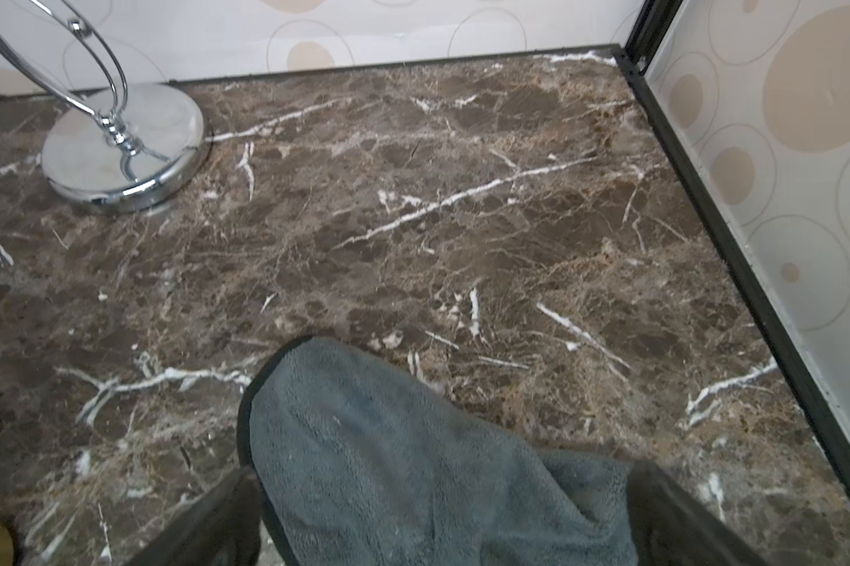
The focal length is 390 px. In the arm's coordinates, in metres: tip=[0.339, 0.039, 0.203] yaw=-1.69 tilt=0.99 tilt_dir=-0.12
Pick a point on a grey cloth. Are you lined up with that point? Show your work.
Grey cloth: pixel (428, 514)
Going straight down, the gripper lands at: (441, 497)
Gap right in the picture: about -0.008 m
Gap up in the picture: about -0.009 m
Picture right, in the arm's axes = (cos(yaw), sin(yaw)) = (cos(-1.69), sin(-1.69)) = (-0.119, -0.993)
Picture up, in the arm's axes = (-sin(yaw), cos(yaw)) = (0.993, -0.119)
Move = gap right * picture right + gap up * picture up = -0.008 * (-0.119, -0.993) + (-0.009) * (0.993, -0.119) = (-0.008, 0.009) m
New position = tip + move = (0.339, 0.039) + (-0.008, 0.009) = (0.331, 0.048) m
Distance to move = sqrt((-0.008)^2 + 0.009^2) = 0.012 m
Lined up (within 0.02 m)? 0.012 < 0.02, so yes
